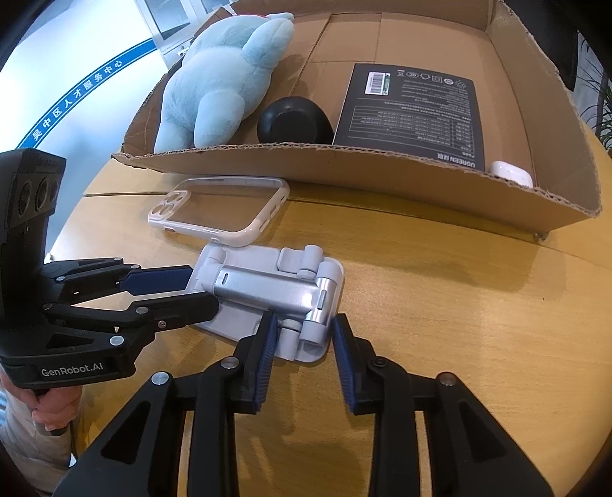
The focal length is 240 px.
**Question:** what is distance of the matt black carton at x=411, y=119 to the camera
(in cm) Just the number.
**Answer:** 11.9

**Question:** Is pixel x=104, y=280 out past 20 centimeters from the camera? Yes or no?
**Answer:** no

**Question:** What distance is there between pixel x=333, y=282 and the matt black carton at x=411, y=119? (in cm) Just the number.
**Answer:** 11.3

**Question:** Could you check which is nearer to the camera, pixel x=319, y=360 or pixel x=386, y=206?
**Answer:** pixel x=319, y=360

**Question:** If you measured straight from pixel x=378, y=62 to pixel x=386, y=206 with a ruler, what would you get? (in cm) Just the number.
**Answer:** 17.8

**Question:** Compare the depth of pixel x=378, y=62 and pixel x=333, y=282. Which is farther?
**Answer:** pixel x=378, y=62

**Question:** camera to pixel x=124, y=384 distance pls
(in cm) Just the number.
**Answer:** 13.4

